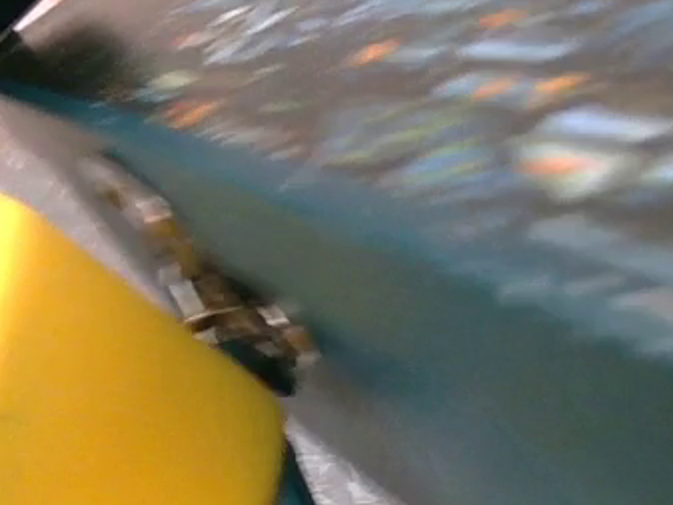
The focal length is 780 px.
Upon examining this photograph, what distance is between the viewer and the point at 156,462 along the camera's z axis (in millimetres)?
75

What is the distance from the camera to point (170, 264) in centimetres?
8.9

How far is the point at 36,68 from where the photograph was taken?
11.4cm

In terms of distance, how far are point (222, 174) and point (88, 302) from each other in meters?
0.02

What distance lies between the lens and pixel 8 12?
0.14 meters

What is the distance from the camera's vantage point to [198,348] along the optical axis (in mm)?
80

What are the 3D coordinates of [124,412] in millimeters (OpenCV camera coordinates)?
(-20, 15, 74)

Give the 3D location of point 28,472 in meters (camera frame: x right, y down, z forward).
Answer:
(-0.027, 0.019, 0.067)

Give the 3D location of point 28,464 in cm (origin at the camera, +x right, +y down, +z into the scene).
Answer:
(-2.7, 1.9, 6.8)

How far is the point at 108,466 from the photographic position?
7.2 centimetres

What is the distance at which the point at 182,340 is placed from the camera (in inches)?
3.12

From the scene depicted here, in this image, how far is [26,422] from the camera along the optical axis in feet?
0.22

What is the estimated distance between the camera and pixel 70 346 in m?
0.07
